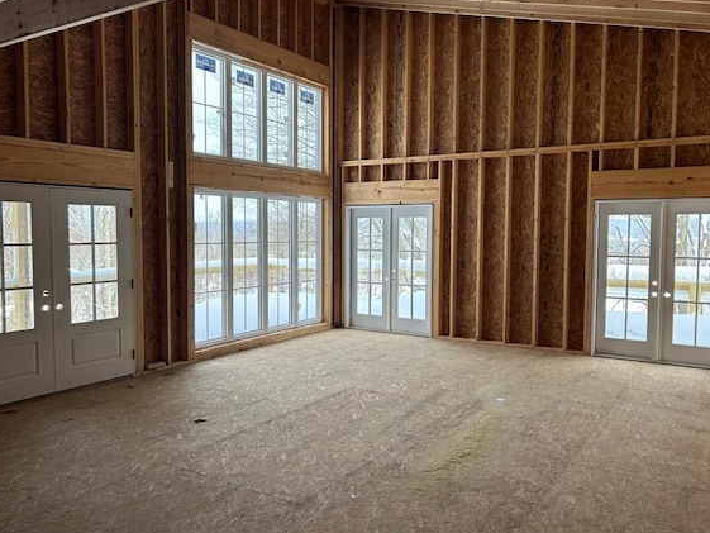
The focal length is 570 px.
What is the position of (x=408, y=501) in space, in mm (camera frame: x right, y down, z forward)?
(318, 1413, 3426)

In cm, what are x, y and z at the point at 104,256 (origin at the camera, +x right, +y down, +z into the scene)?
(-267, -11, 599)

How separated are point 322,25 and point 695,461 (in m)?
7.75

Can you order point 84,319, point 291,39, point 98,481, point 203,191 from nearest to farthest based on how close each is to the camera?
point 98,481, point 84,319, point 203,191, point 291,39

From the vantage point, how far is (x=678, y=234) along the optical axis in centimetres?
704

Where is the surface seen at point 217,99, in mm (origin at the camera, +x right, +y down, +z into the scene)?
(-1803, -2182, 7341)

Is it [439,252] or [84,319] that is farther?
[439,252]

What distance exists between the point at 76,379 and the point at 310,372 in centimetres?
245

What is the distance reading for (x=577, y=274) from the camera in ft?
25.3

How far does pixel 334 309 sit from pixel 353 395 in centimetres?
411

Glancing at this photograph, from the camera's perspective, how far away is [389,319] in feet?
30.2

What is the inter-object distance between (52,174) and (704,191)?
7.28m

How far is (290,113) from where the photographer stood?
339 inches

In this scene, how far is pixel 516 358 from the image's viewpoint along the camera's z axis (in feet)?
24.1

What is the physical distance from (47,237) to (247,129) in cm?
324

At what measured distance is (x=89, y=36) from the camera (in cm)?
588

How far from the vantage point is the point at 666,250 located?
709 cm

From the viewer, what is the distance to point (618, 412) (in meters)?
5.20

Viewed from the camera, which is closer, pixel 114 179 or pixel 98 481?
pixel 98 481

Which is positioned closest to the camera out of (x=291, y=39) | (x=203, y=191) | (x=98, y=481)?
(x=98, y=481)

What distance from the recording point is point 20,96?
5289 mm

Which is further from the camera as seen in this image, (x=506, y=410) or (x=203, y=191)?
(x=203, y=191)

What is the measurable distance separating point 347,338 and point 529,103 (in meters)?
4.31
